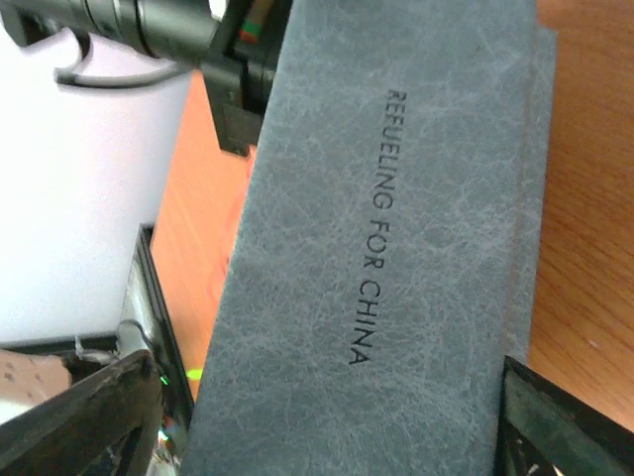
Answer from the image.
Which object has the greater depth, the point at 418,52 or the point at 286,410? the point at 418,52
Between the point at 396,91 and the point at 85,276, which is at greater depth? the point at 85,276
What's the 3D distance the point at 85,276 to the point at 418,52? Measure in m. 0.743 metres
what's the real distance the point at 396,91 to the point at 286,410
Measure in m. 0.078 metres
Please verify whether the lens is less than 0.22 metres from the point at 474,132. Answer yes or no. yes
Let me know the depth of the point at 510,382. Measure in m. 0.083 metres
